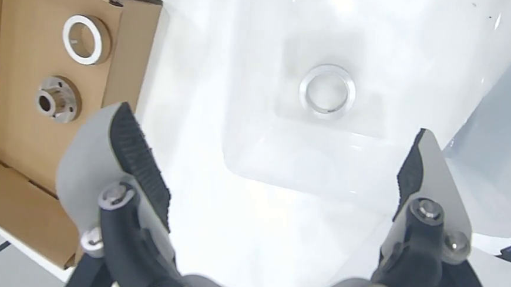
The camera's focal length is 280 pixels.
Q: What's the depth of the flanged hub in this frame? In mm, please.
A: 306mm
Q: Can you tell whether the flanged hub is broader than 70mm?
A: no
